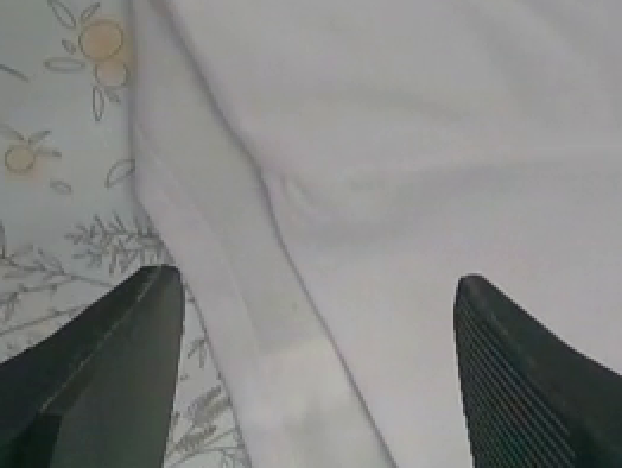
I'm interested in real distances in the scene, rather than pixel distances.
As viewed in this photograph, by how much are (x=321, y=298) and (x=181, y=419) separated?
6.0 cm

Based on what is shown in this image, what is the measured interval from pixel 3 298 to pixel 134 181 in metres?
0.05

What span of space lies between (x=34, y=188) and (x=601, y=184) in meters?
0.18

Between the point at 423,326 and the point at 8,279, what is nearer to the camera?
the point at 8,279

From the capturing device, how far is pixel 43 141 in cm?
27.3

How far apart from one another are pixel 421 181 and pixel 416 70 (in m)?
0.04

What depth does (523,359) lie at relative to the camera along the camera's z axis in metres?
0.10

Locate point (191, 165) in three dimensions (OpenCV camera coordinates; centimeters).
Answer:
(-3.6, -2.1, 28.1)

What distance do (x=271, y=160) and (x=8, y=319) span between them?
0.308 ft

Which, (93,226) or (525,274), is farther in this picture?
(525,274)

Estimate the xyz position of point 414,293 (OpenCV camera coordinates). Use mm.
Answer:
(34, 19, 304)

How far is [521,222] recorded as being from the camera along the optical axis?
11.93 inches

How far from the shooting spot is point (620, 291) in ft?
1.04

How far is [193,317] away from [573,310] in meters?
0.13

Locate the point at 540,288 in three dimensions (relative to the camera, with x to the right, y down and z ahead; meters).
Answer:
(0.076, 0.018, 0.311)

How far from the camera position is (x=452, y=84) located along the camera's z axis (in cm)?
28.7

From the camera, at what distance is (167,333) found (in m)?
0.15

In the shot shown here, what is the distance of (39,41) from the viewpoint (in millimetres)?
265

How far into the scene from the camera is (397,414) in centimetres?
31.5

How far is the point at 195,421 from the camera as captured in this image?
1.000ft
